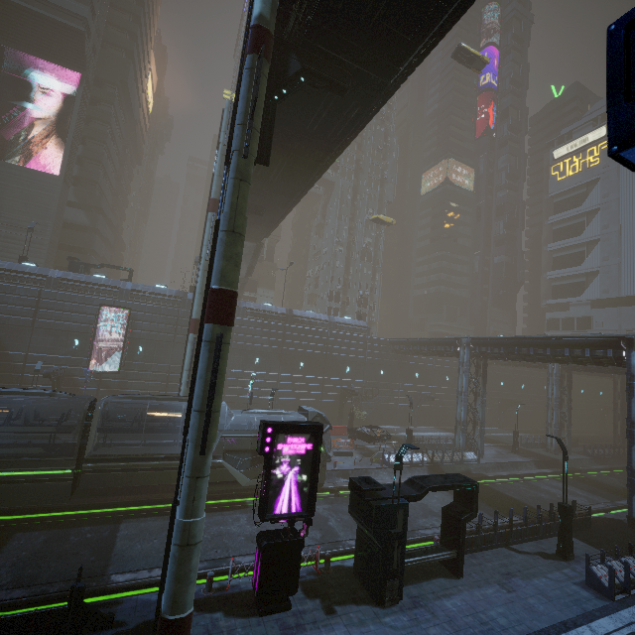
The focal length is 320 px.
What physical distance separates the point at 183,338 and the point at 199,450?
27845 millimetres

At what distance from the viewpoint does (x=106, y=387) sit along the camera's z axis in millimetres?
31188

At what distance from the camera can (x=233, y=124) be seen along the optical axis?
1102 cm

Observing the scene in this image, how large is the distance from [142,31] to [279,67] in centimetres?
5899

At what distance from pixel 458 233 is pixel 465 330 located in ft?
73.6

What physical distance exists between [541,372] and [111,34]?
290 ft

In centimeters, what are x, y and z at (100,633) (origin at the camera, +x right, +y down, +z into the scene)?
(-622, 907, 911)

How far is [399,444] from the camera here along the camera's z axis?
107 feet

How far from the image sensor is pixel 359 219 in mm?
62344

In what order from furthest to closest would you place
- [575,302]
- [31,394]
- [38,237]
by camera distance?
[575,302]
[38,237]
[31,394]

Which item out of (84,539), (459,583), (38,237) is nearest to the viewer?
(459,583)

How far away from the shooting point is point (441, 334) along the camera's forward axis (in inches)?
2724

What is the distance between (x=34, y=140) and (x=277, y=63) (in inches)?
2666

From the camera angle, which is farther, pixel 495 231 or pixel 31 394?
pixel 495 231

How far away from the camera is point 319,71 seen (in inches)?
489

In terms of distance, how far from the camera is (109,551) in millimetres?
14211

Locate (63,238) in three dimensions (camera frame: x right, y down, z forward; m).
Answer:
(-33.68, -10.48, 42.19)

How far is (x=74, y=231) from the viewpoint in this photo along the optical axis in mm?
42750

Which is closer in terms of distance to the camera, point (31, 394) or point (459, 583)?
point (459, 583)

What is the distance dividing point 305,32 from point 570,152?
77.8m

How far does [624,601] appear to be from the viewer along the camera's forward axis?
12938 mm

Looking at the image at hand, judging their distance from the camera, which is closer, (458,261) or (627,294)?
(627,294)

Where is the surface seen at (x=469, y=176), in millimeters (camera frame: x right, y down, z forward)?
(36336, -33732, 75750)
